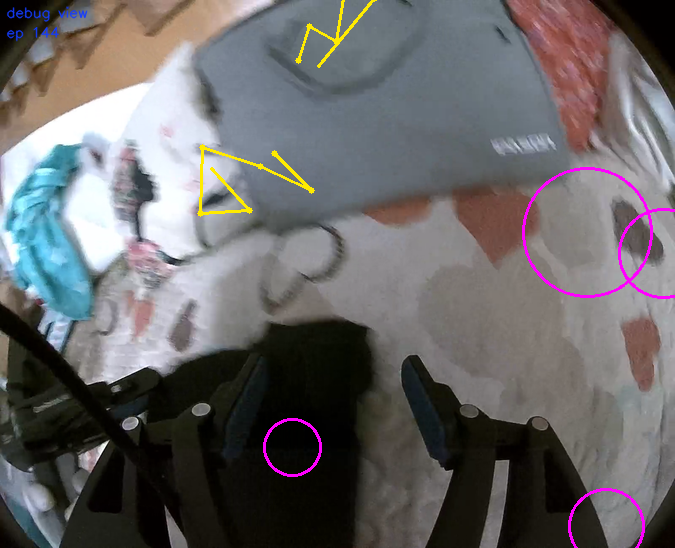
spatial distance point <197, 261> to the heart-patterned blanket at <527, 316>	44.6 centimetres
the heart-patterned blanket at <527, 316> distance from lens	14.9 centimetres
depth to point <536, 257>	16.4 centimetres
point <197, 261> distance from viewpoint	39.3 centimetres
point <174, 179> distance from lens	29.7 centimetres
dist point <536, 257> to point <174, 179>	43.4 centimetres
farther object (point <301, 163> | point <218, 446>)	point <301, 163>
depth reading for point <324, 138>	24.1 centimetres
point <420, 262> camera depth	21.2 centimetres
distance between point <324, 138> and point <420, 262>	16.2 centimetres
